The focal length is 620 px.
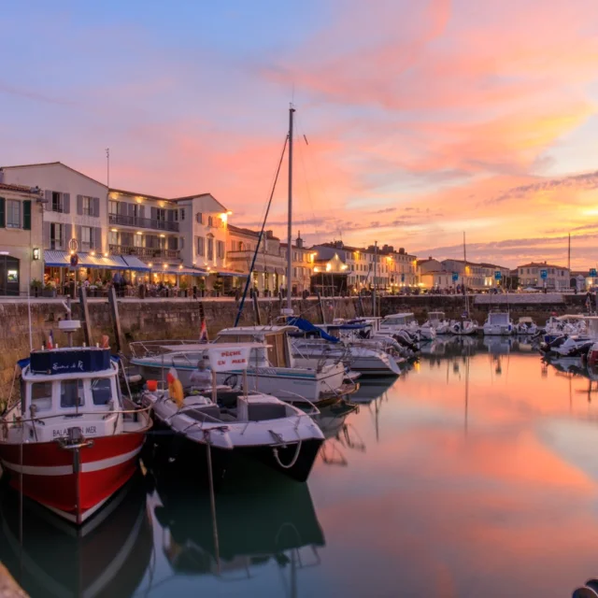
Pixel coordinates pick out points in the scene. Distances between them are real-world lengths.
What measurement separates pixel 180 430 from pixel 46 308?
1587cm

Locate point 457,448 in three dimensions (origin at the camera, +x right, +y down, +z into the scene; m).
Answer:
(4.73, 4.48, 18.67)

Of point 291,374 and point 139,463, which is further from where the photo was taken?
point 291,374

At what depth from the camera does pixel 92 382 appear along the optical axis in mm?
14109

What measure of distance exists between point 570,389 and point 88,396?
962 inches

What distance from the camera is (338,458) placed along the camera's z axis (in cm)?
1764

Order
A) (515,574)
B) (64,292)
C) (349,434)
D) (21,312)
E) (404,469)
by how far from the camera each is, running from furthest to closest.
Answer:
(64,292) > (21,312) > (349,434) > (404,469) > (515,574)

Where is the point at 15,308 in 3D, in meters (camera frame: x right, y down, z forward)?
(-10.99, 0.38, 24.20)

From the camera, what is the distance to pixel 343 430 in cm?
2119

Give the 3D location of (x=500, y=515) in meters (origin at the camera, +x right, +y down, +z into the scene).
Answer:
(4.22, 4.53, 13.09)

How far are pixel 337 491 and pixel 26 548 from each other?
6727 millimetres

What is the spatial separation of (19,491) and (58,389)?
2.36 metres

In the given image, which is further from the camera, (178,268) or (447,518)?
(178,268)

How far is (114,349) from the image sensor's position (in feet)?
101

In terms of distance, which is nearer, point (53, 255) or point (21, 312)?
point (21, 312)

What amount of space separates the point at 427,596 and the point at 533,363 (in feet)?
116

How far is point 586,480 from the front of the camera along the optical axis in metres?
15.4

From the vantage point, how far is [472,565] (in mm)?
10766

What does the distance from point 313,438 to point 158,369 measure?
13.9 metres

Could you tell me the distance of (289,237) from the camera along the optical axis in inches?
1184

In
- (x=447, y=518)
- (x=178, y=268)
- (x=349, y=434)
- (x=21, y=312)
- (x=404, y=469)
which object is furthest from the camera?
(x=178, y=268)

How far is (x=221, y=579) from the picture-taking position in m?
10.6

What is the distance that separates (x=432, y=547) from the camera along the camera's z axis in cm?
1152
